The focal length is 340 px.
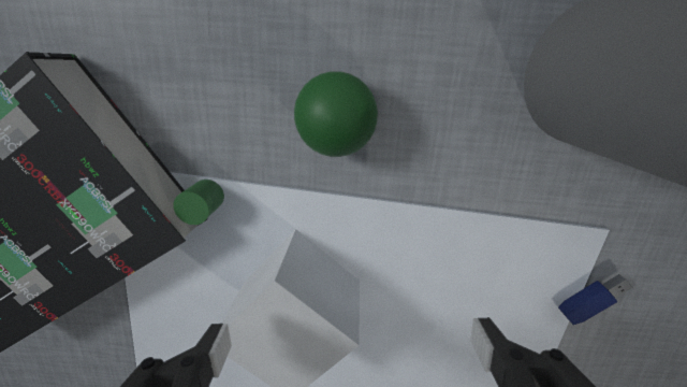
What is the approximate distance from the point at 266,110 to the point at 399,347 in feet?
0.625

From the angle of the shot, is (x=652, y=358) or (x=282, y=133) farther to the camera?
(x=652, y=358)

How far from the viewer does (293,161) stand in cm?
20.5

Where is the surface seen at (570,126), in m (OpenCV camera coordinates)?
(0.103, -0.030, 0.152)

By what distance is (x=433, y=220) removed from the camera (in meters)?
0.211

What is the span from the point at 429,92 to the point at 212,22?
0.124 metres

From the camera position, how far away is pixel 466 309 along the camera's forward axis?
0.233m

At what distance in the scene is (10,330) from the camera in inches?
8.72

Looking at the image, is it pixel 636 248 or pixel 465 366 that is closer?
pixel 636 248

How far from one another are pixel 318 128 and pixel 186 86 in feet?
0.303

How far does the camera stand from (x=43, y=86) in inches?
6.48

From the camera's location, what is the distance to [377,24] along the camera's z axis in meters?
0.177

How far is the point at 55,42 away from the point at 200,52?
3.24 inches

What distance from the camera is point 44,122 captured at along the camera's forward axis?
0.561ft

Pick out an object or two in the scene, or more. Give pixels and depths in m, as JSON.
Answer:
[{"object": "plug", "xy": [594, 299], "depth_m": 0.212}, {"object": "cap", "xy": [199, 201], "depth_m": 0.189}, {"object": "book", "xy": [72, 194], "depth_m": 0.184}, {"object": "ball", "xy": [335, 114], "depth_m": 0.152}]

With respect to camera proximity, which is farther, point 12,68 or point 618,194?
point 618,194

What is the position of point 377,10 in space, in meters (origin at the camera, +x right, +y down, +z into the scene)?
(0.018, -0.095, 0.175)

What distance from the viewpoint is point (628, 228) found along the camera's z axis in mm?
209
